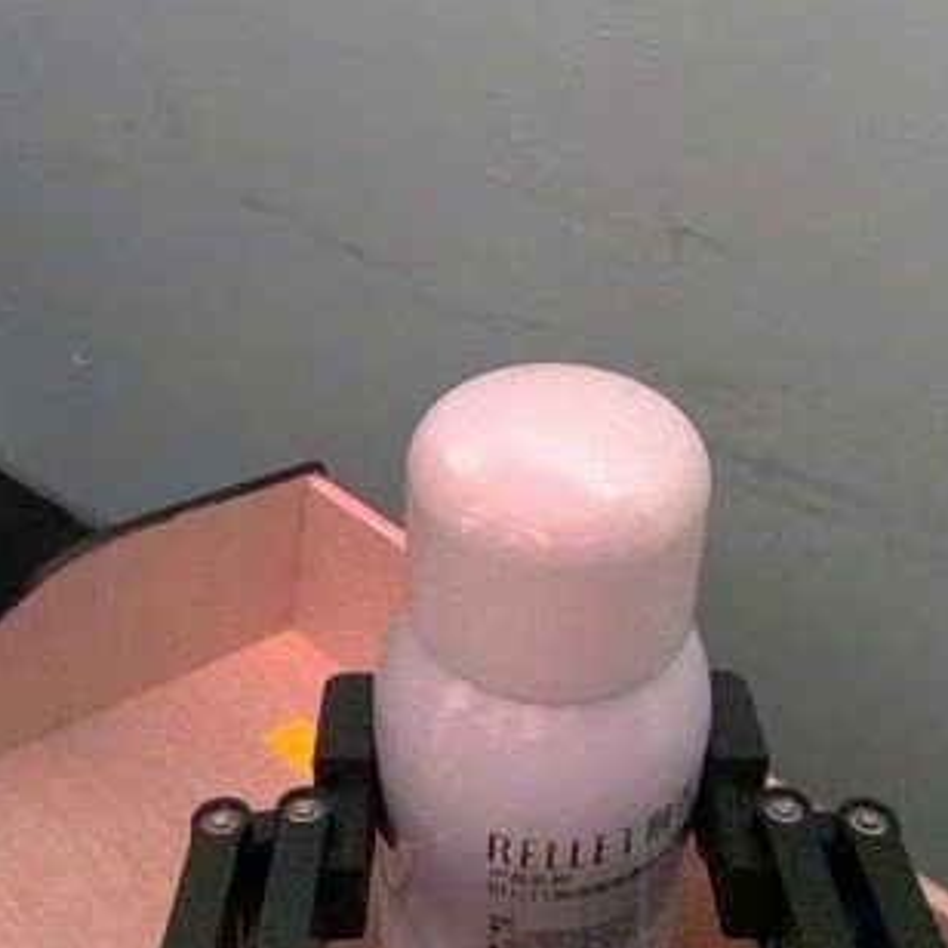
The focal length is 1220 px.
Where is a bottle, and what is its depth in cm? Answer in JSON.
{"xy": [543, 687], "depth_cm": 13.1}
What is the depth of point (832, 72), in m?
0.311
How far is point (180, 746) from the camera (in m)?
0.324
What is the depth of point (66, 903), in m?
0.272
